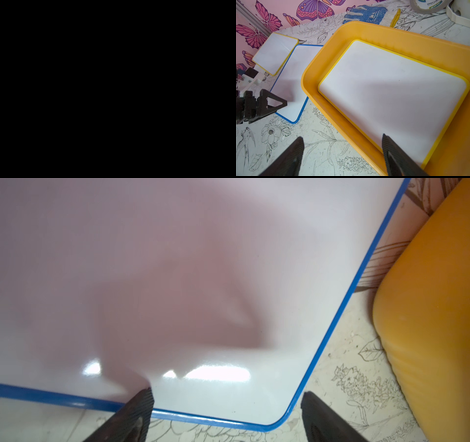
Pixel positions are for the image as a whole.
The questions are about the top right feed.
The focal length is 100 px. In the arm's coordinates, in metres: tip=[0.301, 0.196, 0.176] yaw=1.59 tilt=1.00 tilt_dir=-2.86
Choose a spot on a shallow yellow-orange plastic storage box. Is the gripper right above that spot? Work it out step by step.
Shallow yellow-orange plastic storage box: at (402, 41)
Going straight down, the gripper lands at: (367, 142)
Gap right in the picture ≈ 0.111 m
Gap up in the picture ≈ 0.204 m
Picture right, in the arm's axes = (cos(yaw), sin(yaw)) = (cos(1.59), sin(1.59)) = (-0.019, 1.000)
Picture up, in the arm's axes = (-sin(yaw), cos(yaw)) = (-1.000, -0.019)
Move = gap right × picture right + gap up × picture up = 0.111 × (-0.019, 1.000) + 0.204 × (-1.000, -0.019) = (-0.206, 0.107) m
New position = tip + move = (0.301, 0.196) + (-0.206, 0.107) = (0.095, 0.303) m
Distance to move = √((-0.206)² + 0.107²) = 0.232 m
Lined up (within 0.02 m)? 0.232 ≥ 0.02, so no
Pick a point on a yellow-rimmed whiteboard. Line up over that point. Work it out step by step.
Yellow-rimmed whiteboard: at (394, 94)
Going straight down, the gripper lands at: (367, 142)
Gap right in the picture ≈ 0.072 m
Gap up in the picture ≈ 0.095 m
Picture right, in the arm's axes = (cos(yaw), sin(yaw)) = (cos(1.59), sin(1.59)) = (-0.019, 1.000)
Picture up, in the arm's axes = (-sin(yaw), cos(yaw)) = (-1.000, -0.019)
Move = gap right × picture right + gap up × picture up = 0.072 × (-0.019, 1.000) + 0.095 × (-1.000, -0.019) = (-0.096, 0.070) m
New position = tip + move = (0.301, 0.196) + (-0.096, 0.070) = (0.205, 0.266) m
Distance to move = √((-0.096)² + 0.070²) = 0.119 m
Lined up before moving (within 0.02 m)? 0.119 ≥ 0.02, so no
